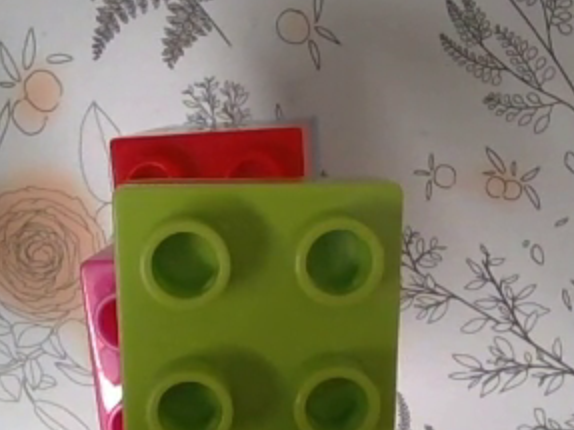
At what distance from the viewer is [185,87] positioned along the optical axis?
0.202 metres

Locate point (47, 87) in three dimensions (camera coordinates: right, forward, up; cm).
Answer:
(-6.3, 20.6, 3.3)

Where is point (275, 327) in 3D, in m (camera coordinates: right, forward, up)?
(-0.001, 0.084, -0.012)

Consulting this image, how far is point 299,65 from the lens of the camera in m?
0.198

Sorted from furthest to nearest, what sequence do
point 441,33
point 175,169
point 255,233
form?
point 441,33 > point 175,169 > point 255,233

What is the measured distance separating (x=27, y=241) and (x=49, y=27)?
5.7 cm

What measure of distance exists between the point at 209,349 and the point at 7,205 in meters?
0.146

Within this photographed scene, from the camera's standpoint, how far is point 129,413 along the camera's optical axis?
8.4 cm

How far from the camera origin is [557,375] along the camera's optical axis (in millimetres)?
204

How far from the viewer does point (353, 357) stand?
0.279 feet

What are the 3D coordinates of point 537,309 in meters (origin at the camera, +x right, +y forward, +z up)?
(0.064, 0.202, -0.024)

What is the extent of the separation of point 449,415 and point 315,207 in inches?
5.67

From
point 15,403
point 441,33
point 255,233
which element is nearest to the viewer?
point 255,233

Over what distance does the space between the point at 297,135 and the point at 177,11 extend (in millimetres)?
88

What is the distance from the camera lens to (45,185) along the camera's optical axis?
0.210 meters

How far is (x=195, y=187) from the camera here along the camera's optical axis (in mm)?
81

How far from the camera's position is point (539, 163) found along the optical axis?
19.6 centimetres

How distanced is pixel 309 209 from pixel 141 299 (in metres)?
0.020

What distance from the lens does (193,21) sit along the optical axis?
0.653ft

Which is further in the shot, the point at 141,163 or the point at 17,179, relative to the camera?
the point at 17,179

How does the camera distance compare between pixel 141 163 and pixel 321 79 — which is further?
pixel 321 79

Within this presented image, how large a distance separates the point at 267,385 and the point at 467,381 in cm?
13.5

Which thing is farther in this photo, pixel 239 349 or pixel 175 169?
pixel 175 169
